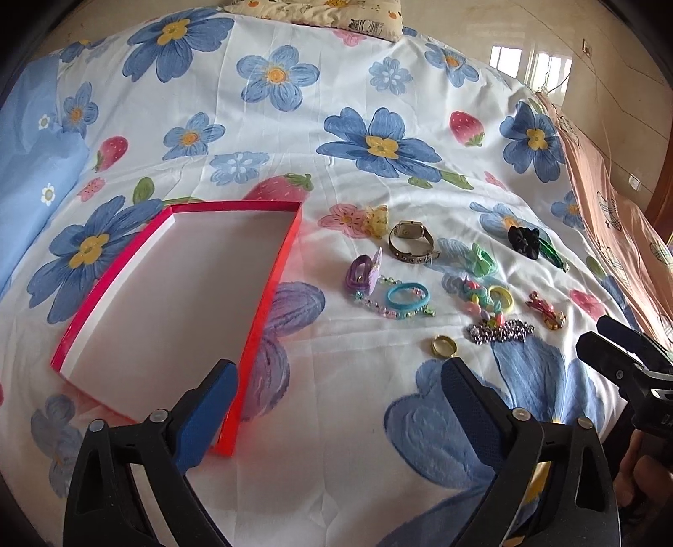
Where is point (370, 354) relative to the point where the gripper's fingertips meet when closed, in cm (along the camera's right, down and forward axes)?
(2.3, 1.6, 6.1)

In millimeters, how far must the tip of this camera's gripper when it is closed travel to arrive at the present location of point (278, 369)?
71

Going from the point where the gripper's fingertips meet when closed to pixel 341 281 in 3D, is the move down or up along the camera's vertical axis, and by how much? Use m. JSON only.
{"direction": "up", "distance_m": 0.041}

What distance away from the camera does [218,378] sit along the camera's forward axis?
9.0cm

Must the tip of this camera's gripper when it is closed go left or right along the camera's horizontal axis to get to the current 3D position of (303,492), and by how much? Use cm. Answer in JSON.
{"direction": "left", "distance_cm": 2.1}

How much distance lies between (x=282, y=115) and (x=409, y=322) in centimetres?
51.0

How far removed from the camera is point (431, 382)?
17.6cm

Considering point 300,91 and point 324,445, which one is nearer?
point 324,445

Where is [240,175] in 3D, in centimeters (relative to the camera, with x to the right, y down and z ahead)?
(-18.3, -20.4, 41.5)

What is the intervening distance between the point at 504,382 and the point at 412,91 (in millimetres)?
655

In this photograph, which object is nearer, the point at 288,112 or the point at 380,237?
the point at 380,237

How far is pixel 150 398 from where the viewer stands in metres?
0.149

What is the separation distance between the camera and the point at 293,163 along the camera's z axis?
0.434 m

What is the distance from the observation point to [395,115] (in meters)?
0.524

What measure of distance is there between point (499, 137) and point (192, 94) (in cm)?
81.0

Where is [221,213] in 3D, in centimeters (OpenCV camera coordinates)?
(-16.6, -10.4, 32.4)

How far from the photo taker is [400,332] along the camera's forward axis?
0.211m

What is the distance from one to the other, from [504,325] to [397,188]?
0.894ft

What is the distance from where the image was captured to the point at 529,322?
231 mm

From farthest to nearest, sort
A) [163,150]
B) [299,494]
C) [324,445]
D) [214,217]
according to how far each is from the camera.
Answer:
[163,150] > [214,217] > [324,445] > [299,494]

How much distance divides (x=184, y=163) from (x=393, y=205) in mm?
402

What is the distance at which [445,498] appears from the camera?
0.356ft

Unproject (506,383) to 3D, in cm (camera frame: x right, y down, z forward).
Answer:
(13.4, 7.8, 16.8)

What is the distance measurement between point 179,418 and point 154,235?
0.325 m

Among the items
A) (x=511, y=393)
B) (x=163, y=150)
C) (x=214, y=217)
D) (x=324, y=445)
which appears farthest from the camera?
(x=163, y=150)

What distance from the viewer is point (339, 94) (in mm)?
470

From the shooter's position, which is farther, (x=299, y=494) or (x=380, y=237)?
(x=380, y=237)
